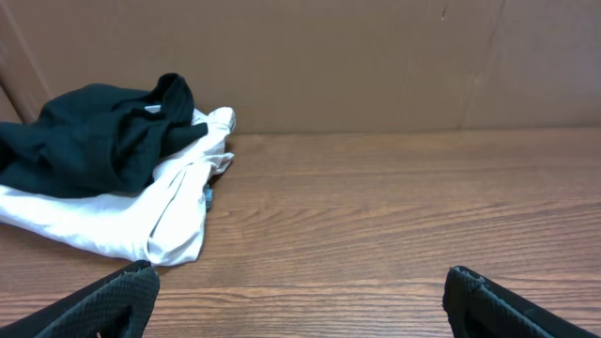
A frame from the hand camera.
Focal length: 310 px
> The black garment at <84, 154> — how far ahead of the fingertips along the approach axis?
Approx. 20.9 cm.
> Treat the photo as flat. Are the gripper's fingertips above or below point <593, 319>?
Above.
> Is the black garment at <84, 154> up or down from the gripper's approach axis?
Down.
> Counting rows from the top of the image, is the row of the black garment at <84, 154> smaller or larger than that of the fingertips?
Smaller.
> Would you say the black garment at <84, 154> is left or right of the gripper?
Left.
